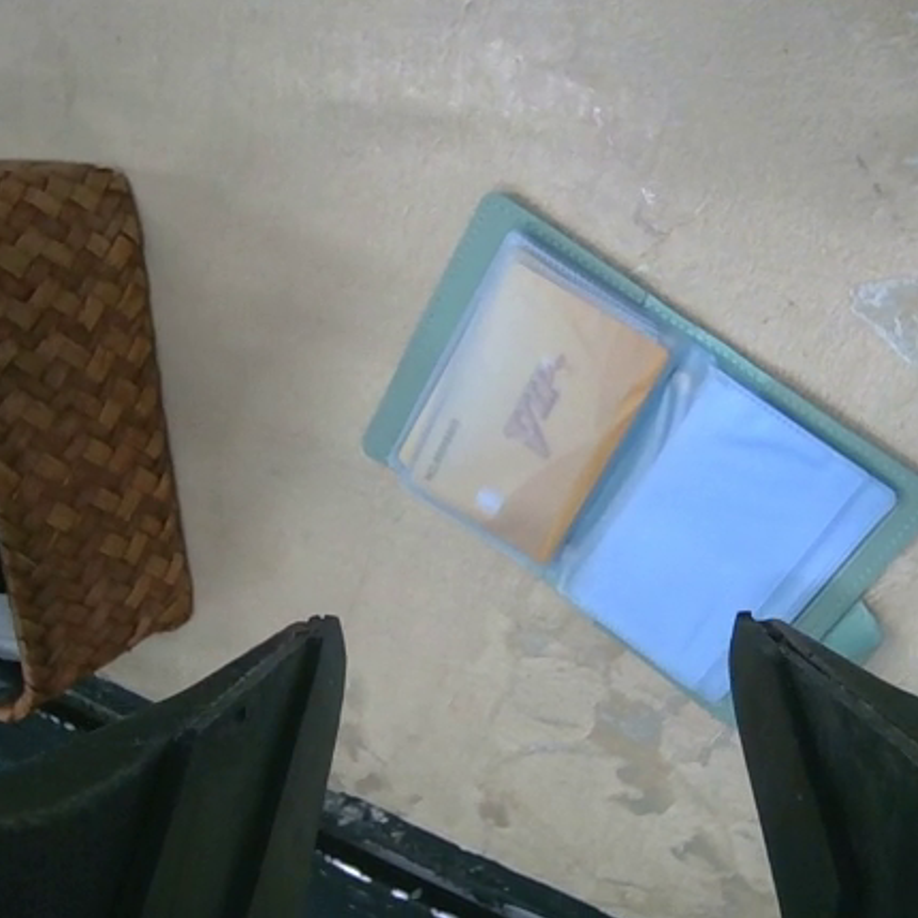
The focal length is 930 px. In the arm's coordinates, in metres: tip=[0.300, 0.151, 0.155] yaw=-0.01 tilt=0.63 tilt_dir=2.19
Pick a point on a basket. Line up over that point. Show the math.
Basket: pixel (9, 233)
Going straight down, the gripper lands at: (724, 445)
Gap right in the image ≈ -0.219 m
Gap up in the image ≈ 0.060 m
Image right, in the arm's axes = (cos(yaw), sin(yaw)) = (cos(-0.01), sin(-0.01)) = (1.000, -0.010)
Image up, in the arm's axes = (-sin(yaw), cos(yaw)) = (0.010, 1.000)
Move = gap right × image right + gap up × image up = -0.219 × (1.000, -0.010) + 0.060 × (0.010, 1.000) = (-0.218, 0.062) m
Target = tip + move = (0.300, 0.151) + (-0.218, 0.062) = (0.082, 0.213) m
Distance to move = √((-0.218)² + 0.062²) = 0.227 m
Lined up to begin with (within 0.02 m)? 0.227 ≥ 0.02, so no
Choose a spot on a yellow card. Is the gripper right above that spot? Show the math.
Yellow card: pixel (524, 421)
Going straight down, the gripper lands at: (724, 445)
Gap right in the image ≈ -0.063 m
Gap up in the image ≈ 0.002 m
Image right, in the arm's axes = (cos(yaw), sin(yaw)) = (cos(-0.01), sin(-0.01)) = (1.000, -0.010)
Image up, in the arm's axes = (-sin(yaw), cos(yaw)) = (0.010, 1.000)
Move = gap right × image right + gap up × image up = -0.063 × (1.000, -0.010) + 0.002 × (0.010, 1.000) = (-0.063, 0.003) m
Target = tip + move = (0.300, 0.151) + (-0.063, 0.003) = (0.237, 0.154) m
Distance to move = √((-0.063)² + 0.003²) = 0.063 m
Lined up (within 0.02 m)? 0.063 ≥ 0.02, so no
